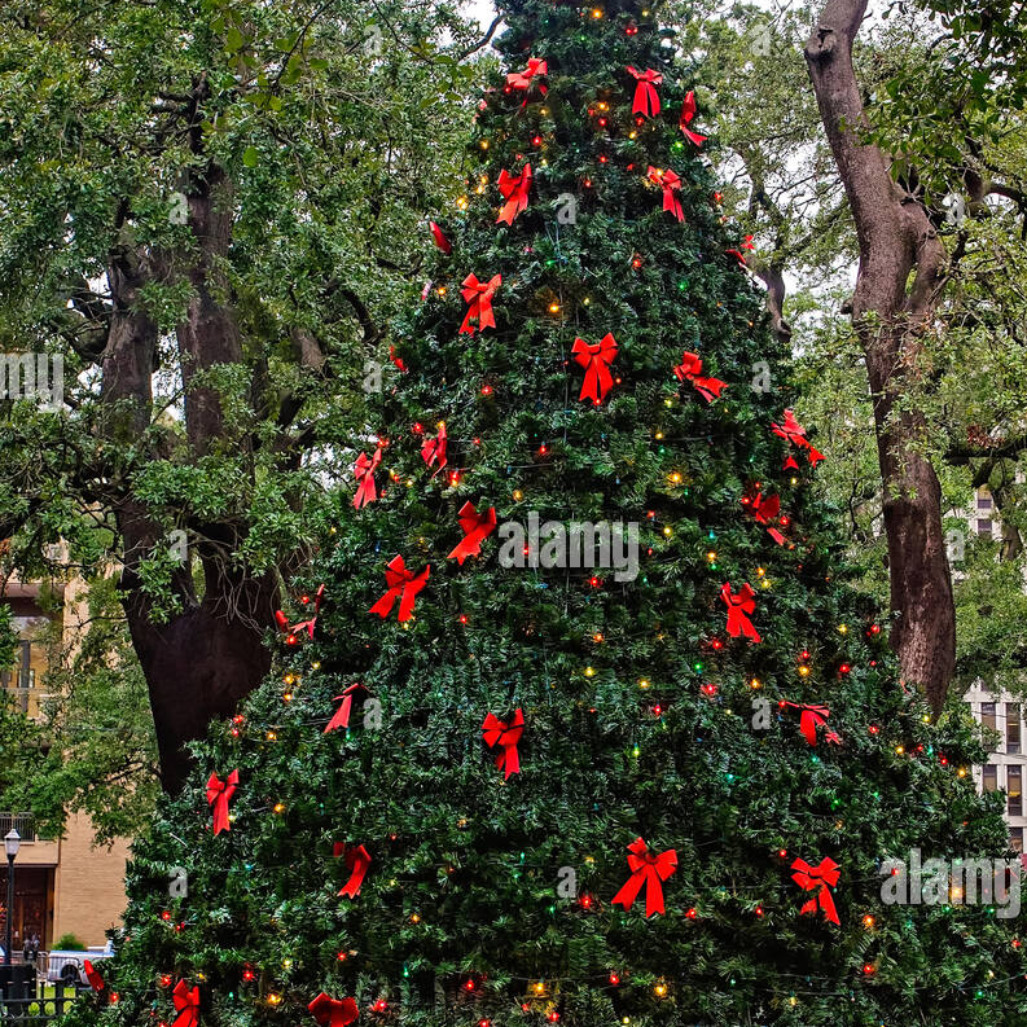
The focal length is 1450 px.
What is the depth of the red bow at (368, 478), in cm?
762.1
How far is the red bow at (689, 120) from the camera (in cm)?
777.0
